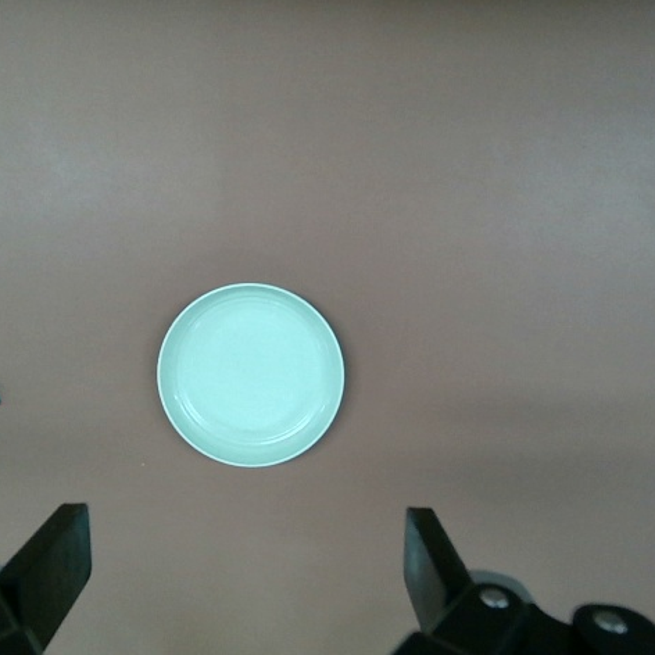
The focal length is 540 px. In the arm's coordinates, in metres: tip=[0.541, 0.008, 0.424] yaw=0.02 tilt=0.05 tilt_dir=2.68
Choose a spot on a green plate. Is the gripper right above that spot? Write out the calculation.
Green plate: at (251, 357)
Going straight down, the gripper lands at: (291, 342)
Error right in the picture ≈ -0.044 m
Error up in the picture ≈ -0.016 m
Picture right, in the arm's axes = (cos(yaw), sin(yaw)) = (cos(0.02), sin(0.02)) = (1.000, 0.020)
Picture up, in the arm's axes = (-sin(yaw), cos(yaw)) = (-0.020, 1.000)
Move = error right × picture right + error up × picture up = -0.044 × (1.000, 0.020) + (-0.016) × (-0.020, 1.000) = (-0.044, -0.017) m
Target = tip + move = (0.541, 0.008) + (-0.044, -0.017) = (0.497, -0.009) m
Distance to move = √((-0.044)² + (-0.017)²) = 0.047 m
Lined up (within 0.02 m)? 0.047 ≥ 0.02, so no
